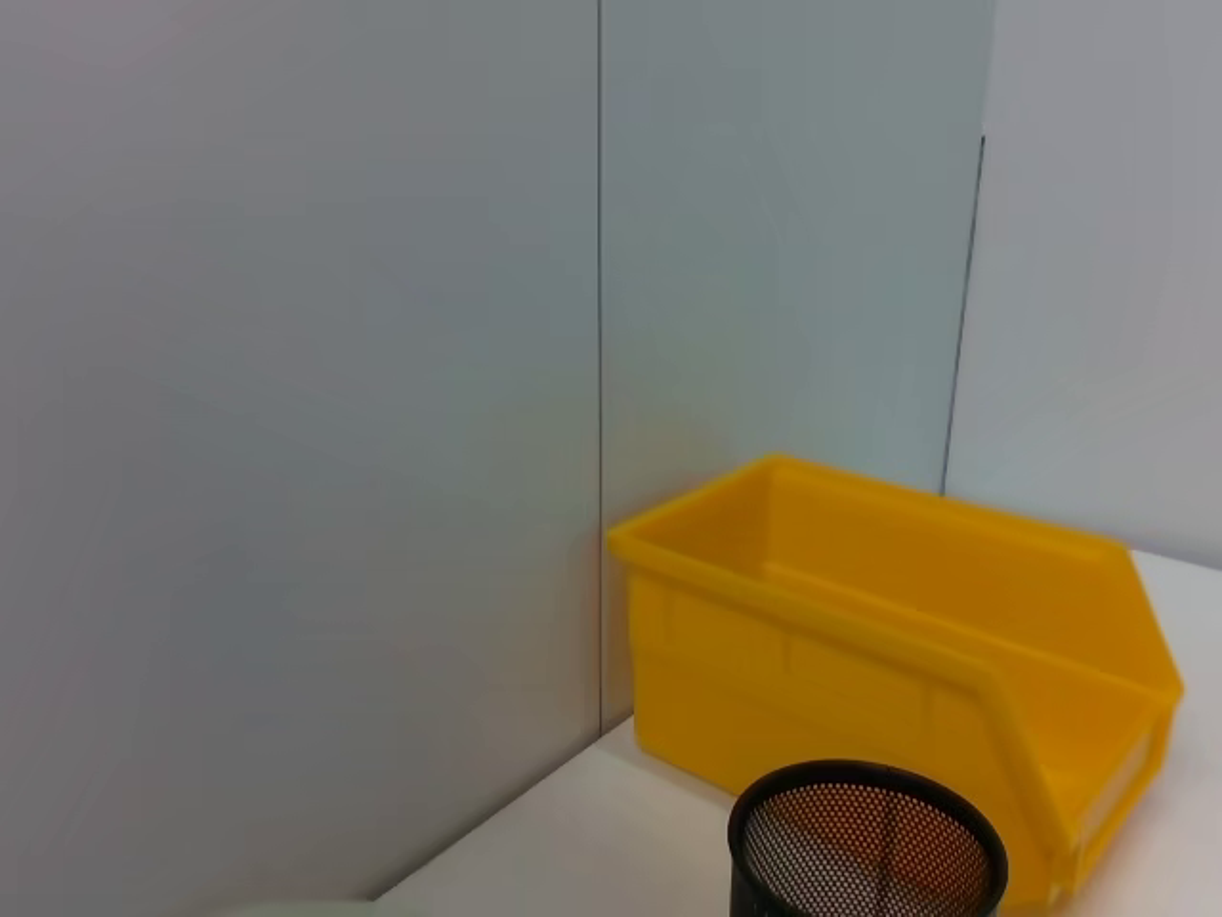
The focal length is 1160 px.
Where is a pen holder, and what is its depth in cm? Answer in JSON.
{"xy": [869, 841], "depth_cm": 39.8}
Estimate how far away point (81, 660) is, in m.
0.360
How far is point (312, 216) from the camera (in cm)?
39.0
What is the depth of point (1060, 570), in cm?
52.8
